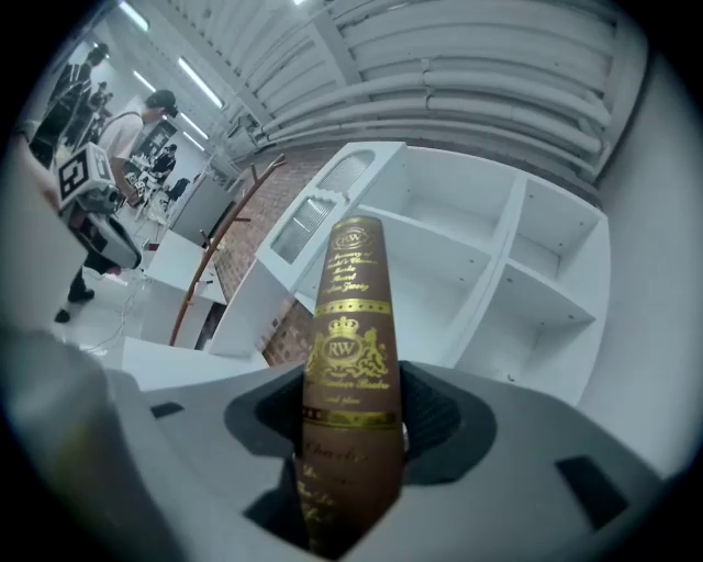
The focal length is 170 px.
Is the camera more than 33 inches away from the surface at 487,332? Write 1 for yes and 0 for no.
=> 0
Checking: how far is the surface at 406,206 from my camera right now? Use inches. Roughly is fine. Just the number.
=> 27
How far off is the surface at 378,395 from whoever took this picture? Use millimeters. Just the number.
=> 61
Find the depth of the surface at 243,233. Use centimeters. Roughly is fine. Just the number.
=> 143
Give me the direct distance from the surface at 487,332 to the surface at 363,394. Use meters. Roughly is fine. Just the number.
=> 0.54
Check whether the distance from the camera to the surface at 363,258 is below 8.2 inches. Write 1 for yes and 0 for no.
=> 1
